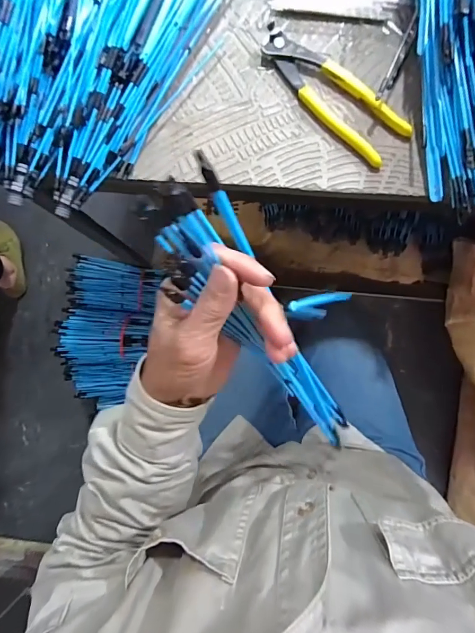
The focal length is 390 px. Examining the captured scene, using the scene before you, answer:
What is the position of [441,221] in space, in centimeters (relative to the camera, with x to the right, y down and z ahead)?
(45.6, -21.1, 87.3)

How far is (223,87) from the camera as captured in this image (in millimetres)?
395

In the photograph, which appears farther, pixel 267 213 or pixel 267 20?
pixel 267 213

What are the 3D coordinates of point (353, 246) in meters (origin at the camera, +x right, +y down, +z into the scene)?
(0.284, -0.172, 0.961)

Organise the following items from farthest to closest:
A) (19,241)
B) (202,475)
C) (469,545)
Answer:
1. (19,241)
2. (202,475)
3. (469,545)

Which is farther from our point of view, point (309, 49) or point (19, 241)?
point (19, 241)

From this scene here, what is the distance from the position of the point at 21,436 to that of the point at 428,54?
4.160 ft

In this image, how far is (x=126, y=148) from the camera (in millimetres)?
381

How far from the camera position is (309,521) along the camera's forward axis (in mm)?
252

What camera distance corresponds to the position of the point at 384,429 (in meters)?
0.548

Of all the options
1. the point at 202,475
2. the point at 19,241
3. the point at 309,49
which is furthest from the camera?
the point at 19,241

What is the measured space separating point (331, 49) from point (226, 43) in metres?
0.105

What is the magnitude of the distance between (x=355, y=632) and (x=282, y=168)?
1.162 feet

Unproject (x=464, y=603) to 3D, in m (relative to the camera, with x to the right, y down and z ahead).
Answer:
(0.110, 0.140, 0.191)

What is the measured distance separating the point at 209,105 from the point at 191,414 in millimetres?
305

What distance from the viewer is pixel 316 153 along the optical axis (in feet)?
1.254

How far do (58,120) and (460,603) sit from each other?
46.0 centimetres

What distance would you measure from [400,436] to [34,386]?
1.064m

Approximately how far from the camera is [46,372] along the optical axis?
1.193 m

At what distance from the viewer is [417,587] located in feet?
0.658

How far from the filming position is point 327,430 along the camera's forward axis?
1.151 ft

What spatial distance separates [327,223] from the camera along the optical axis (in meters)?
0.822

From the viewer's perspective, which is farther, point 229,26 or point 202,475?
point 202,475
